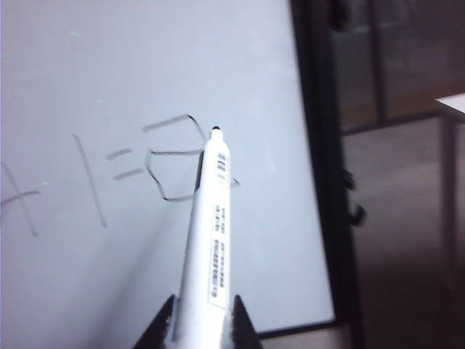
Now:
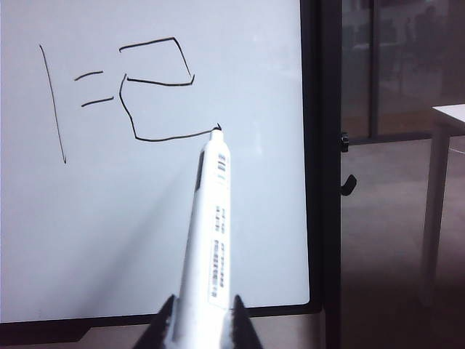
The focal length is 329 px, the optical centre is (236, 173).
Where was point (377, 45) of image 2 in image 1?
[378, 25]
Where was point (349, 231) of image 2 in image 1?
[368, 221]
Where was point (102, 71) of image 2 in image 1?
[129, 149]
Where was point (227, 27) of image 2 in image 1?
[234, 101]
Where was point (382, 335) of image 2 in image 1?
[408, 323]
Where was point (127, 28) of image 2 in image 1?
[147, 112]
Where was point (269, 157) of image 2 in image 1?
[283, 202]
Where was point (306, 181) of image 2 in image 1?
[318, 219]
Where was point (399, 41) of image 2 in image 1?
[400, 21]
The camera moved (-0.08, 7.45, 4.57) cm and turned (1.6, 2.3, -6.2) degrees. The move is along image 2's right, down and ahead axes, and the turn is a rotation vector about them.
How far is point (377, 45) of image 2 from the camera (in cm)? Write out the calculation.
Same point in image 1: (378, 25)
Lens distortion: small
Without the rotation = (378, 25) rotated by (-1.6, -2.3, 6.2) degrees = (375, 53)
Disparity in y = 53 − 45 = 8 px, too small to triangulate
Depth ≈ 270.6 cm
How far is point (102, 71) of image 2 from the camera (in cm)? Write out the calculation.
Same point in image 1: (129, 149)
Lens distortion: small
Without the rotation = (129, 149) rotated by (-1.6, -2.3, 6.2) degrees = (117, 146)
Disparity in y = 146 − 71 = 75 px
Pixels from centre = 146 − 173 = -27 px
Depth = (focal length × move down − pixels from centre × move ahead) ÷ disparity = (329 × 7.45 − (-27) × 4.57) ÷ 75 = (2451.05 − (-123.39)) ÷ 75 = 2574.44 ÷ 75 = 34.3 cm
